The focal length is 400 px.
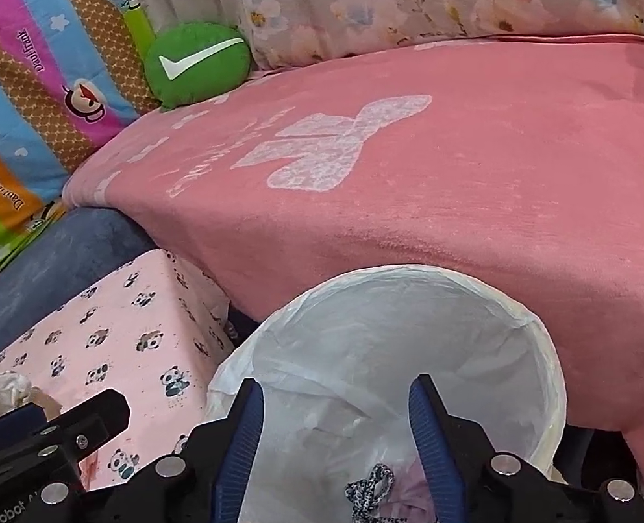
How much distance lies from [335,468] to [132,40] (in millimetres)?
1333

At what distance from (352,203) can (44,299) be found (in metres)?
0.688

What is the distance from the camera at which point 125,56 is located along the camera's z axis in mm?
1069

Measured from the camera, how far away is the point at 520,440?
0.895ft

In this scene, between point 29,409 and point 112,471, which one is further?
point 112,471

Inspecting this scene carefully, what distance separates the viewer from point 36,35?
795mm

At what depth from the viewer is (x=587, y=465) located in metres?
0.393

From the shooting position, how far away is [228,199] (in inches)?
19.18

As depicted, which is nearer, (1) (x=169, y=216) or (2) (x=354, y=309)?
(2) (x=354, y=309)

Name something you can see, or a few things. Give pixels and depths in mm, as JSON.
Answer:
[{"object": "leopard-print scrunchie", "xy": [371, 496], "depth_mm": 380}]

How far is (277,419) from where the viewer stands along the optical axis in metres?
0.319

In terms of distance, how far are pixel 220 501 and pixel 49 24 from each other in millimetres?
1312

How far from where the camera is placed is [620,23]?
51.8 cm

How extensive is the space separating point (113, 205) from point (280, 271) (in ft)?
1.743

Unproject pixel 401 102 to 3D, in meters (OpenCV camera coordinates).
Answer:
(0.115, -0.237, 0.558)

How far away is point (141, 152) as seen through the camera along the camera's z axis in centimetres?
88.4

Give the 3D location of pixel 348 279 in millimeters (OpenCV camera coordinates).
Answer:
(22, 15, 336)

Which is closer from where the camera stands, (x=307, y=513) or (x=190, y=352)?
(x=307, y=513)
